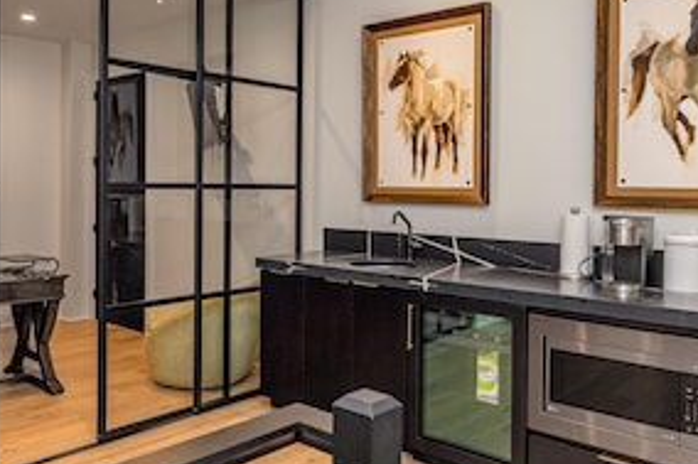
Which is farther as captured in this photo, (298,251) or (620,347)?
(298,251)

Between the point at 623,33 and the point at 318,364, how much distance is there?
86.4 inches

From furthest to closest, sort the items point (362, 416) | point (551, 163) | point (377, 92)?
point (377, 92)
point (551, 163)
point (362, 416)

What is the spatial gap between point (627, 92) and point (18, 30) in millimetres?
3842

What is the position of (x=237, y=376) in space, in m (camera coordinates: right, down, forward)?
(-0.68, 0.86, 4.19)

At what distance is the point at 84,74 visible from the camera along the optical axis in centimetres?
581

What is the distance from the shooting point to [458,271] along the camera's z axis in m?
3.49

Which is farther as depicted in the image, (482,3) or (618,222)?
(482,3)

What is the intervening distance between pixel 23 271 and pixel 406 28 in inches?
103

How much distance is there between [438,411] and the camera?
3291mm

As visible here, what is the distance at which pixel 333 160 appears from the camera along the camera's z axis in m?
4.38

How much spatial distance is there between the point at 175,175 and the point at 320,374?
1331mm

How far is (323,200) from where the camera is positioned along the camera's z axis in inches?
175

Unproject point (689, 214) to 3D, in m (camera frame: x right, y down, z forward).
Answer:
(1.46, -0.08, 3.06)

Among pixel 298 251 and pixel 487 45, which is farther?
pixel 298 251

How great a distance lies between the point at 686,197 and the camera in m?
3.02

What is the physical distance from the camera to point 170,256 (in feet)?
12.4

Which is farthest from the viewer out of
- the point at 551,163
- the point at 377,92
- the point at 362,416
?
the point at 377,92

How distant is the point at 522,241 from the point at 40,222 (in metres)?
4.30

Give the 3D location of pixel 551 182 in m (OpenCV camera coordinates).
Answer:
(0.99, -0.25, 3.47)

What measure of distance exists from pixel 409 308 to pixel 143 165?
157 centimetres

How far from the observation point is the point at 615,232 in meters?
3.04

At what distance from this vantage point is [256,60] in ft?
13.7
